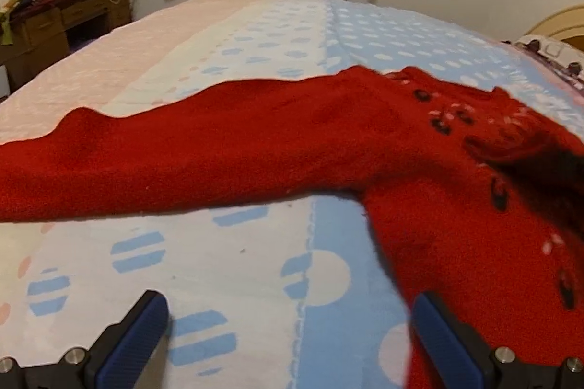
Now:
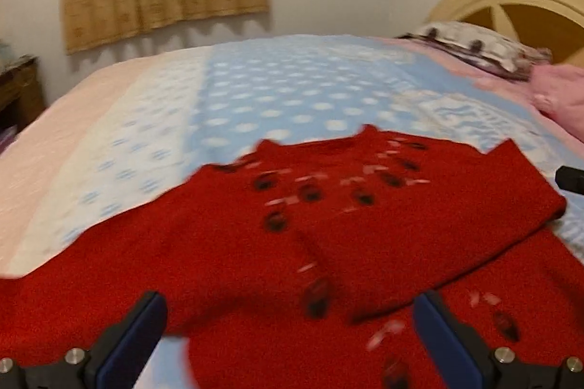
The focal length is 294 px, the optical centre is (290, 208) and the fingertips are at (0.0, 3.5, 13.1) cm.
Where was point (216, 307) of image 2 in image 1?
[395, 173]
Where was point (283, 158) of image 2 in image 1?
[431, 85]
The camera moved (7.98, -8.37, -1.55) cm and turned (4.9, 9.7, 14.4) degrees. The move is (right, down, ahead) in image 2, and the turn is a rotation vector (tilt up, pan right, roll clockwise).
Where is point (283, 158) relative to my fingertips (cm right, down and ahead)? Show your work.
Match in image 1: (431, 85)
Lens distortion: too large to triangulate
Depth by eye ≈ 32.4 cm
Right of the camera = (x − centre x) × depth / focal length = (283 − 290) × 32.4 / 294 = -0.8 cm
Down from the camera = (y − centre y) × depth / focal length = (158 − 208) × 32.4 / 294 = -5.5 cm
Offset = (right, down, depth) − fingertips = (-0.8, -5.5, 32.4) − (0.0, 3.5, 13.1) = (-0.8, -9.0, 19.3) cm
If I closed now, would that point be between the fingertips? no
